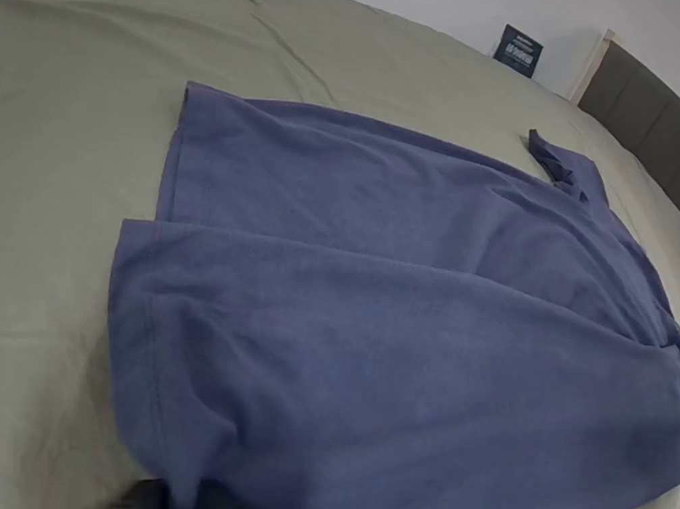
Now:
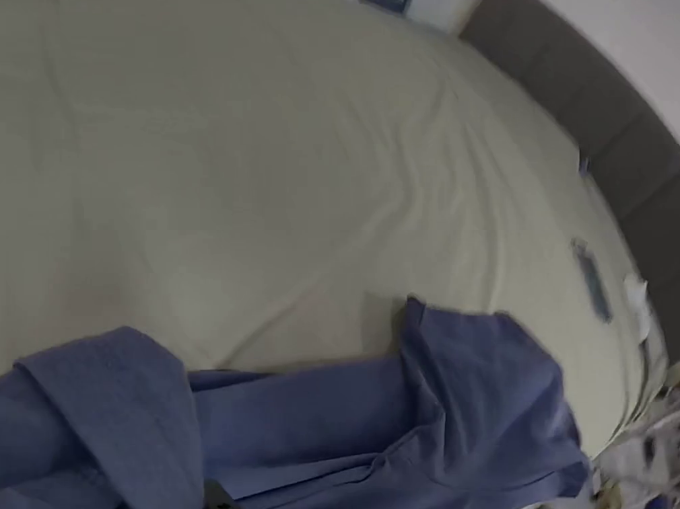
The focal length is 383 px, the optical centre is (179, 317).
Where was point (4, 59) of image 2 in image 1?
[256, 35]
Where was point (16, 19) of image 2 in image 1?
[249, 12]
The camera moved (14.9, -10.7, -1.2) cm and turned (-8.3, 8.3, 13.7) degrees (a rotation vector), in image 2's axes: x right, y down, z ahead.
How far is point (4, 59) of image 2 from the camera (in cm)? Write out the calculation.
In image 1: (256, 35)
Lens distortion: too large to triangulate
Estimated depth ≈ 33.7 cm
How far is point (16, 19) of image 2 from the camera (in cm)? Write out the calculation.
In image 1: (249, 12)
Lens distortion: too large to triangulate
Estimated depth ≈ 38.5 cm
